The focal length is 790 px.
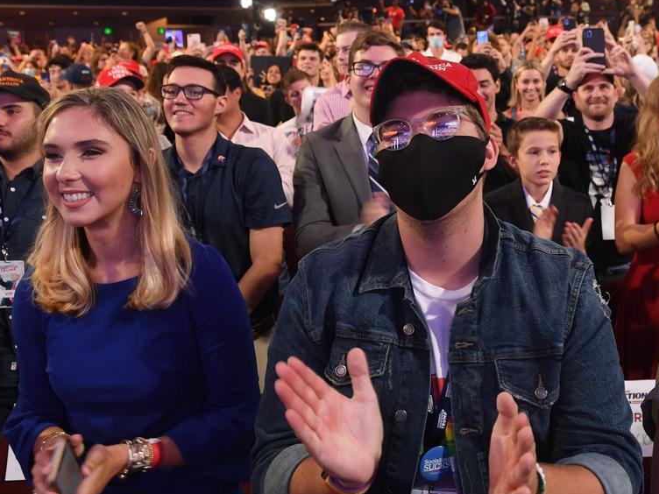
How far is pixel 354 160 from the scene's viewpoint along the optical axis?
338 cm

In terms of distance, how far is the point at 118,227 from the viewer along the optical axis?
6.86ft

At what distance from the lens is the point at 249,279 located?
3270mm

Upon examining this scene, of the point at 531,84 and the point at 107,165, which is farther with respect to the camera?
the point at 531,84

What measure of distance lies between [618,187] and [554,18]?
1417cm

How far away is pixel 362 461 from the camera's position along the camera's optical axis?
4.25ft

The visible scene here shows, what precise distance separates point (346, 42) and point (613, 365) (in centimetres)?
403

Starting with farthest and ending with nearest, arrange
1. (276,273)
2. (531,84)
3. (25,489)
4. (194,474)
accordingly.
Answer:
(531,84) > (276,273) > (25,489) > (194,474)

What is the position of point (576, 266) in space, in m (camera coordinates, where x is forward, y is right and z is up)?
(1.53, 0.49, -0.04)

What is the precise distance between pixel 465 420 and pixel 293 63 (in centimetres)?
720

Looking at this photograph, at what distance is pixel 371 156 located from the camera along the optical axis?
1593 mm

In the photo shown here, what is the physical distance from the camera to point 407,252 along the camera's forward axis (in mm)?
1591

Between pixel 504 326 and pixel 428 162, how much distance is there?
1.13 feet

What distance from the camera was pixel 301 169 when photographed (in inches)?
135

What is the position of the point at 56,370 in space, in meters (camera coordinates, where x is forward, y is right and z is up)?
(1.98, -0.65, -0.29)

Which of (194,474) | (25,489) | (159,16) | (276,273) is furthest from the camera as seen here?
(159,16)

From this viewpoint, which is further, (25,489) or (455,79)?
(25,489)

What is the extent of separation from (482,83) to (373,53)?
108 cm

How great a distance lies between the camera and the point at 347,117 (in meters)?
3.58

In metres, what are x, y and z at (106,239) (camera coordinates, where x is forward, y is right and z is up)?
(2.09, -0.56, 0.02)

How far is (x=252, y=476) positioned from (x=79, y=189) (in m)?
0.85

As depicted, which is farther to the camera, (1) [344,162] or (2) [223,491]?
(1) [344,162]

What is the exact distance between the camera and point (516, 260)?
5.08 feet
